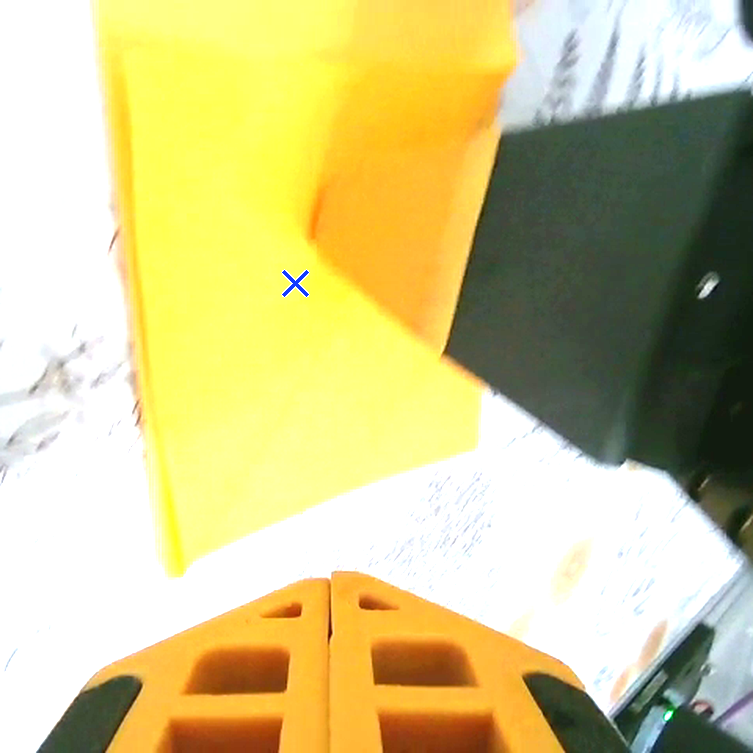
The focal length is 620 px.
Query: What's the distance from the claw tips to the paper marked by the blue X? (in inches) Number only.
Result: 2.5
